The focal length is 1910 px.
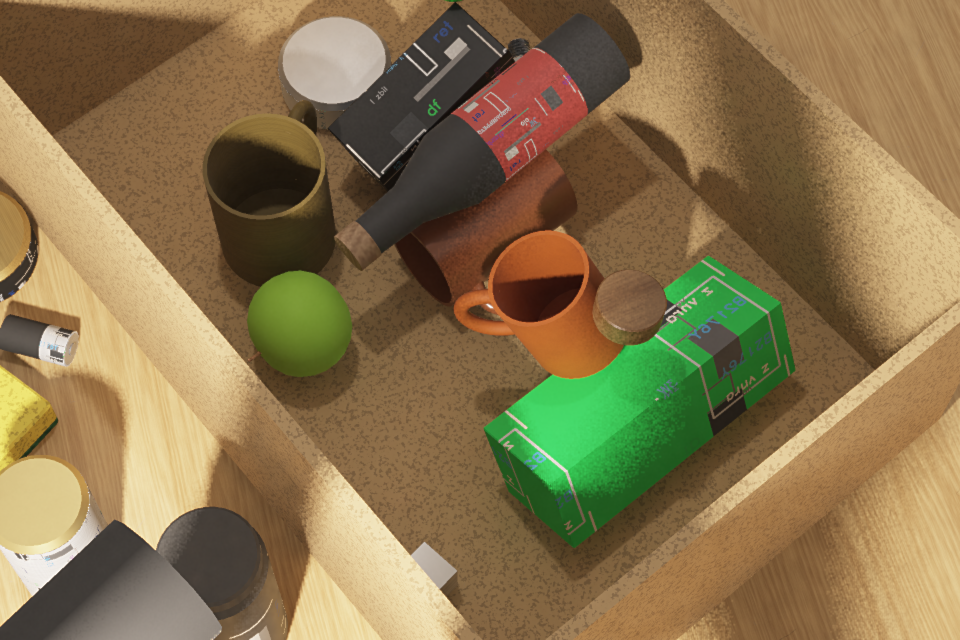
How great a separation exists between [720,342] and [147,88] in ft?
1.627

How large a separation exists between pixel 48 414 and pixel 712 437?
0.461 m

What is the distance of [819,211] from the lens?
50.29 inches

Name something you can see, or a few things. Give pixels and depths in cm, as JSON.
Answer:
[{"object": "mug", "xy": [541, 294], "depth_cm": 129.3}, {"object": "bottle", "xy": [494, 135], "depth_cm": 128.8}]

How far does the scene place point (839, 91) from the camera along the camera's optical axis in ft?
4.790

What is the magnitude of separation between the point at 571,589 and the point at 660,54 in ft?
1.226

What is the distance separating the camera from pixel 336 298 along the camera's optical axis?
4.307 feet

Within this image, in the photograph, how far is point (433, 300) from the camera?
137.9 cm

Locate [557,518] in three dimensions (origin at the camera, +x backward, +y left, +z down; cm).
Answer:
(-125.2, -5.1, 13.0)

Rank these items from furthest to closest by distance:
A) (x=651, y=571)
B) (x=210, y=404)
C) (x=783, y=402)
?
(x=783, y=402) → (x=210, y=404) → (x=651, y=571)

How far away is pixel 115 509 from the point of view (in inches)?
51.66

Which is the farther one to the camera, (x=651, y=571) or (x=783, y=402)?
(x=783, y=402)

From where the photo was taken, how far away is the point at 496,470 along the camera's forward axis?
1.321 metres

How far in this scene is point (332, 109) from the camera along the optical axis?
1414mm

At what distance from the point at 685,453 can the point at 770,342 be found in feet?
0.309

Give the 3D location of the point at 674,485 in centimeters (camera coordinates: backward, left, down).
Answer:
(-131.6, -13.4, 11.4)

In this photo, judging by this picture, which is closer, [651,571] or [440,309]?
[651,571]

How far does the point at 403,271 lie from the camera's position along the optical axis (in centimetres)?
138.9
